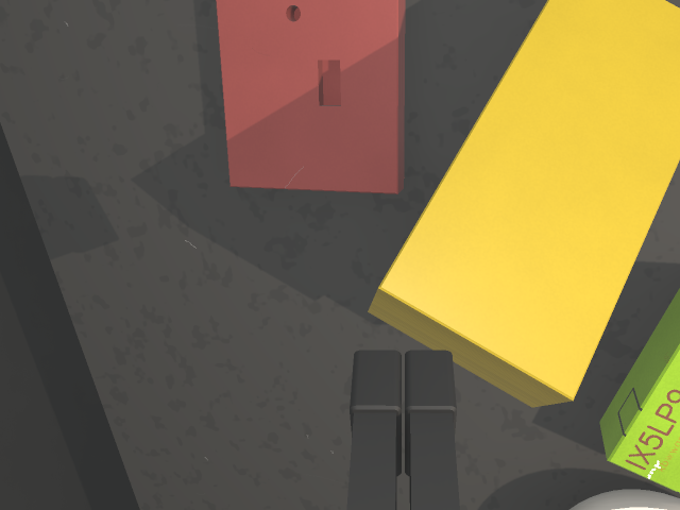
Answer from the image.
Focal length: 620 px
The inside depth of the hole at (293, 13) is 0.8 cm.
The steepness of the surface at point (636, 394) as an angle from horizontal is 90°.
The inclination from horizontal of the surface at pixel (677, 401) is 0°.
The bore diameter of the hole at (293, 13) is 0.6 cm.
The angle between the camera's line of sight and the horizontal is 66°.
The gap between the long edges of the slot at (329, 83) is 0.9 cm.
